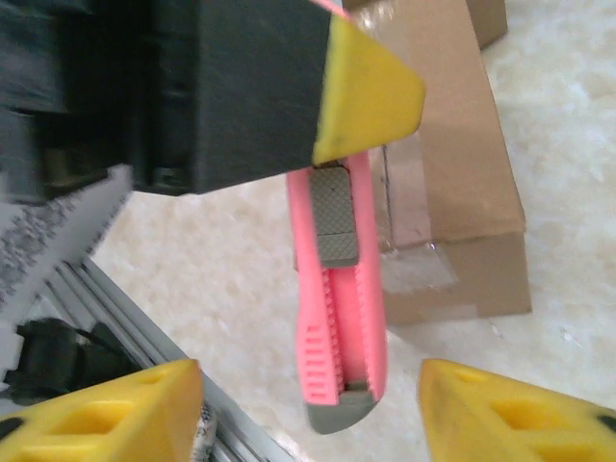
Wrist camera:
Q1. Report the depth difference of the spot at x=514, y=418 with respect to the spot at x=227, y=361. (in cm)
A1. -36.3 cm

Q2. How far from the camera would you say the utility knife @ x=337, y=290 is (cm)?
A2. 13.8 cm

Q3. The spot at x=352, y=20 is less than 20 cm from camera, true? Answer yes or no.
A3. No

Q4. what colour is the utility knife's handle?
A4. Pink

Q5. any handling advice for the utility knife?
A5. Keep the blade retracted and grip the handle.

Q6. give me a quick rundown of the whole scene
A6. A utility knife is in the middle of the view, with a black and yellow gripper part over its upper end. Behind it, a cardboard box sits on a pale mottled floor. There are metal rails and a black object on the left, and blurry yellow parts along the bottom edge.

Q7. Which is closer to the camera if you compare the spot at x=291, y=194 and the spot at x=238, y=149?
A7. The spot at x=238, y=149

